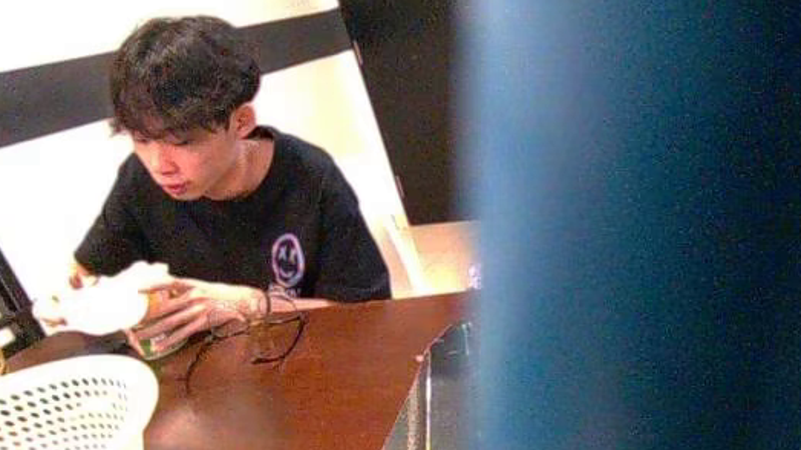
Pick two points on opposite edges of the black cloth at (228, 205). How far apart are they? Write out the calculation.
True size ≈ 38.7 cm
Endpoints: (110, 192), (364, 221)
Apparent size = √((364 − 110)² + (221 − 192)²) = 256 px
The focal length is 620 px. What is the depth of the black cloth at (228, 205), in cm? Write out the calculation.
Distance from the camera = focal length × true size ÷ apparent size = 620 × 38.7 ÷ 256 = 93.7 cm
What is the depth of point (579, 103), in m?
0.085
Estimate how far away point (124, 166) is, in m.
0.931
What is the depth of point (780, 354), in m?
0.084
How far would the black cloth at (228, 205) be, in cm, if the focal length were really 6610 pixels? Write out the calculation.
Distance from the camera = focal length × true size ÷ apparent size = 6610 × 38.7 ÷ 256 = 999.2 cm
